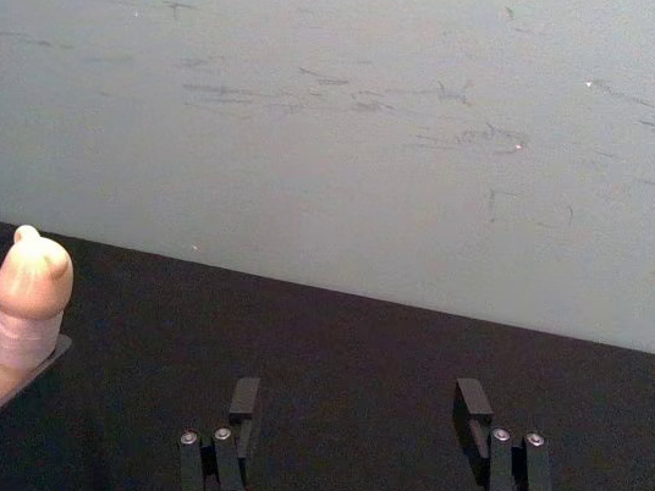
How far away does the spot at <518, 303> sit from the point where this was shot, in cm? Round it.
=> approximately 41 centimeters
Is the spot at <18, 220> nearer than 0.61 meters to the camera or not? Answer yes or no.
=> yes
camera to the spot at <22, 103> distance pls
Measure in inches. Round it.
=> approximately 17 inches
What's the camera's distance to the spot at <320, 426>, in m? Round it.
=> approximately 0.30 meters
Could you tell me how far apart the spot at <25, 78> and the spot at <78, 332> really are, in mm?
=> approximately 238 millimeters
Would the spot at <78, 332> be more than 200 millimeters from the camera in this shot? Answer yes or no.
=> yes
